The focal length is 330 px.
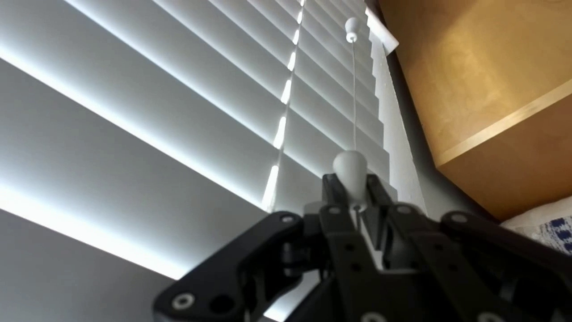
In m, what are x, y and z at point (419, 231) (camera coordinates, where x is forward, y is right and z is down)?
(0.109, 0.044, 0.023)

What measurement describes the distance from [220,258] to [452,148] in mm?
535

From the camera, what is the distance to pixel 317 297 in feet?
0.283

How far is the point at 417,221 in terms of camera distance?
11.9 centimetres

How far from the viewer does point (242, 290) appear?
0.305 feet

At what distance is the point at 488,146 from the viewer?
0.510m

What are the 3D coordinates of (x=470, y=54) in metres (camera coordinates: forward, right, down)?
(0.613, 0.341, -0.201)

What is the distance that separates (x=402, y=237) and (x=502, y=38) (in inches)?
24.48

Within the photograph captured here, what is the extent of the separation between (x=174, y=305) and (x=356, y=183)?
0.104 metres

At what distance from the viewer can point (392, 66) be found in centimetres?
75.0

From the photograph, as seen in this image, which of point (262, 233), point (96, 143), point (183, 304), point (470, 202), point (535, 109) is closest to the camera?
point (183, 304)

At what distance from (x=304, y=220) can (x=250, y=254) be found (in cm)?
3.2

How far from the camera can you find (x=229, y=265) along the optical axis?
0.095 m

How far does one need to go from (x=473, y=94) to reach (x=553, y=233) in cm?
25.7

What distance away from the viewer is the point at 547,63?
1.592ft

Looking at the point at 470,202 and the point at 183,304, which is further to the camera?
the point at 470,202

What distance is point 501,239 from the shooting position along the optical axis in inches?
4.24

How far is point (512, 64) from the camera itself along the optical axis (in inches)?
20.96

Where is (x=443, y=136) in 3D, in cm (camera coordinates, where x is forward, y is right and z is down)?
(57.0, 27.1, -4.5)

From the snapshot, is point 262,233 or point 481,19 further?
point 481,19

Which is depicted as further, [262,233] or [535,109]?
[535,109]

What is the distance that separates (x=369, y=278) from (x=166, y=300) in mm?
51

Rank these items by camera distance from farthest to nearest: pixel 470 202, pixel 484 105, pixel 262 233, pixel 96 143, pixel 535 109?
pixel 470 202 → pixel 484 105 → pixel 535 109 → pixel 96 143 → pixel 262 233
